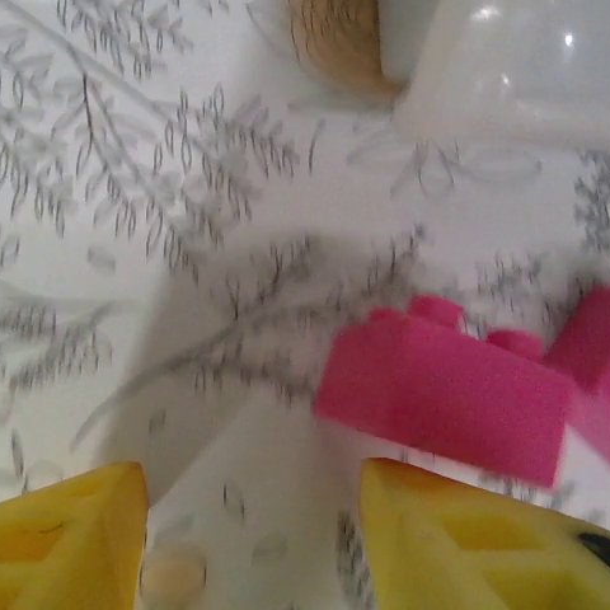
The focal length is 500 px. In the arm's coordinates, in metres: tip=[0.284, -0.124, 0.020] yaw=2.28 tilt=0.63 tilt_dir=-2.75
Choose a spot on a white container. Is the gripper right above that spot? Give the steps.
White container: pixel (534, 70)
Going straight down, the gripper lands at: (246, 480)
Error right in the image ≈ 0.038 m
Error up in the image ≈ 0.067 m
Image right, in the arm's axes = (cos(yaw), sin(yaw)) = (cos(2.28), sin(2.28)) = (-0.651, 0.759)
Image up, in the arm's axes = (-sin(yaw), cos(yaw)) = (-0.759, -0.651)
Move = error right × image right + error up × image up = 0.038 × (-0.651, 0.759) + 0.067 × (-0.759, -0.651) = (-0.076, -0.015) m
Goal = tip + move = (0.284, -0.124) + (-0.076, -0.015) = (0.208, -0.139) m
Distance to move = √((-0.076)² + (-0.015)²) = 0.077 m
Lined up (within 0.02 m)? 0.077 ≥ 0.02, so no
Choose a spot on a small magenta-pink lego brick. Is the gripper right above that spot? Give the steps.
Small magenta-pink lego brick: pixel (412, 381)
Going straight down, the gripper lands at: (246, 480)
Error right in the image ≈ 0.023 m
Error up in the image ≈ 0.020 m
Image right, in the arm's axes = (cos(yaw), sin(yaw)) = (cos(2.28), sin(2.28)) = (-0.651, 0.759)
Image up, in the arm's axes = (-sin(yaw), cos(yaw)) = (-0.759, -0.651)
Move = error right × image right + error up × image up = 0.023 × (-0.651, 0.759) + 0.020 × (-0.759, -0.651) = (-0.030, 0.004) m
Goal = tip + move = (0.284, -0.124) + (-0.030, 0.004) = (0.254, -0.120) m
Distance to move = √((-0.030)² + 0.004²) = 0.030 m
Lined up (within 0.02 m)? 0.030 ≥ 0.02, so no
